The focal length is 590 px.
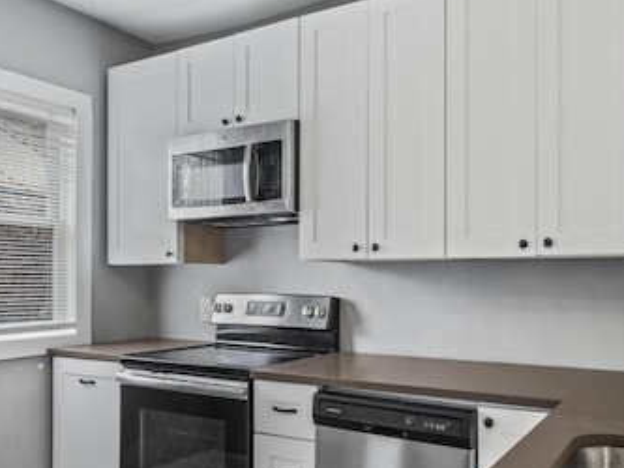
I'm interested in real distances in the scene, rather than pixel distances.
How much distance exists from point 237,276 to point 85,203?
891 mm

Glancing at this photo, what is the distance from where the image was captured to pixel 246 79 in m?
2.85

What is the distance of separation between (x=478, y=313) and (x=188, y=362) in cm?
124

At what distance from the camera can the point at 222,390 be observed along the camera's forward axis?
2356 millimetres

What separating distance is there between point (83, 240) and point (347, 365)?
5.61ft

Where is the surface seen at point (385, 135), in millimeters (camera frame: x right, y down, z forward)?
(303, -390, 2388)

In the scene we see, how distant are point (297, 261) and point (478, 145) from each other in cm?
118

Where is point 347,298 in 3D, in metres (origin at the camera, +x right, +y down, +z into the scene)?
(0.18, 0.31, 2.81)

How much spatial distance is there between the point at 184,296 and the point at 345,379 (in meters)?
1.66

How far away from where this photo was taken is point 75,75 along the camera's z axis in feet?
10.9

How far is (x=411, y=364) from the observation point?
93.7 inches

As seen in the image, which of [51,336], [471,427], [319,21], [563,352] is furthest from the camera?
[51,336]

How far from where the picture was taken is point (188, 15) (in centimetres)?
329

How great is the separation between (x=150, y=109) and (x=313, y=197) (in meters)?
1.16

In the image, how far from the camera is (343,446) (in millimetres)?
2030

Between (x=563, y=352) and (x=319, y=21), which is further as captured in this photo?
(x=319, y=21)

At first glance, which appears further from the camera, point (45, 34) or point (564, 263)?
point (45, 34)

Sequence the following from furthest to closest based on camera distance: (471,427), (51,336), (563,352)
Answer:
1. (51,336)
2. (563,352)
3. (471,427)

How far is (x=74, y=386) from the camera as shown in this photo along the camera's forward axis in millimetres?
2990

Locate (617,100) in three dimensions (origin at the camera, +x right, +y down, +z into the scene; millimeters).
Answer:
(1002, -437, 1863)

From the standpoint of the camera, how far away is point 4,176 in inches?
119

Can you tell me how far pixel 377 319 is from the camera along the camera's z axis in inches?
106
